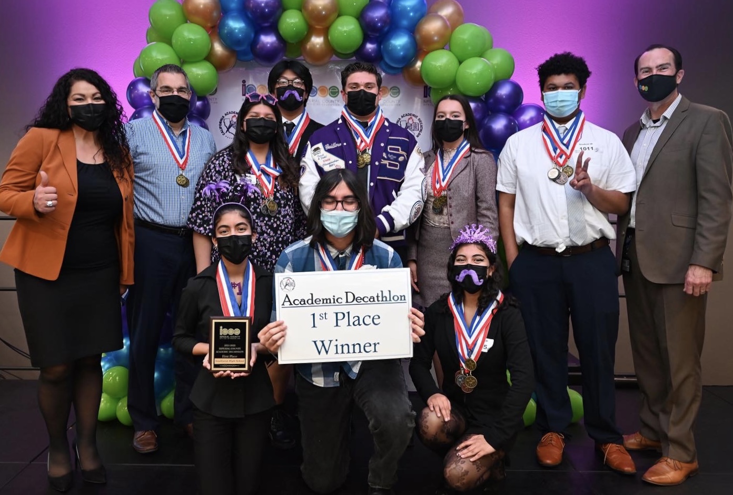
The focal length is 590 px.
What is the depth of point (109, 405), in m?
3.789
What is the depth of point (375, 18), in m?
3.832
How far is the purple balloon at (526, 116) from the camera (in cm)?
393.4
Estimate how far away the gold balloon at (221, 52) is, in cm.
400.4
